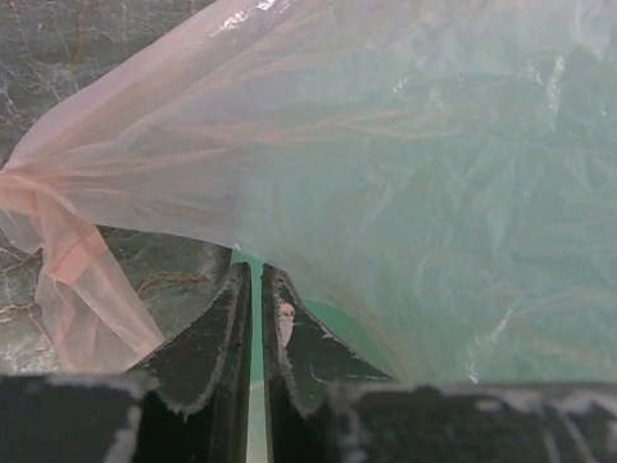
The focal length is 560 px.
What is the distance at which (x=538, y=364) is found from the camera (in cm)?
21.4

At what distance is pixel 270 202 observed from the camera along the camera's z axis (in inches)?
7.28

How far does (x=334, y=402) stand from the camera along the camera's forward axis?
3.4cm

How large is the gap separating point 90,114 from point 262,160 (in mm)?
58

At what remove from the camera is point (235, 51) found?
0.18 meters

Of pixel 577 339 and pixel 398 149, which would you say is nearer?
pixel 398 149

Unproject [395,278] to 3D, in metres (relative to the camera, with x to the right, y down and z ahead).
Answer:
(0.029, 0.016, 0.193)

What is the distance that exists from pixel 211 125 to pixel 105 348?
0.09 m

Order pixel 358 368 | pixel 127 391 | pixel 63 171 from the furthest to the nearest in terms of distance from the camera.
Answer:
pixel 63 171 > pixel 358 368 > pixel 127 391

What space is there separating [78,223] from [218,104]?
61 mm

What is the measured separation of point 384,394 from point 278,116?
0.16m

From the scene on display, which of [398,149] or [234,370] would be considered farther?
[398,149]

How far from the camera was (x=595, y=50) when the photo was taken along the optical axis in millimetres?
206

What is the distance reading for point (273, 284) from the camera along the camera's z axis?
12.9 centimetres

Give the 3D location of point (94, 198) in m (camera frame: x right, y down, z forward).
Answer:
(-0.071, -0.011, 0.178)

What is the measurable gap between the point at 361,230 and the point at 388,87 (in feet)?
0.16

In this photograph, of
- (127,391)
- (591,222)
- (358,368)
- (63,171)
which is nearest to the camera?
(127,391)

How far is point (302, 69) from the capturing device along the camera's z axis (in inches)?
7.17

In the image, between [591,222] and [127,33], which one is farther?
[591,222]

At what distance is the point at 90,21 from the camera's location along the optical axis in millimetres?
173

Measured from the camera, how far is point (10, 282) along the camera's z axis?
0.17 meters

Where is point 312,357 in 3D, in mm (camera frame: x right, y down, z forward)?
(0, 19, 88)

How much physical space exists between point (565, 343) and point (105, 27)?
0.652 feet
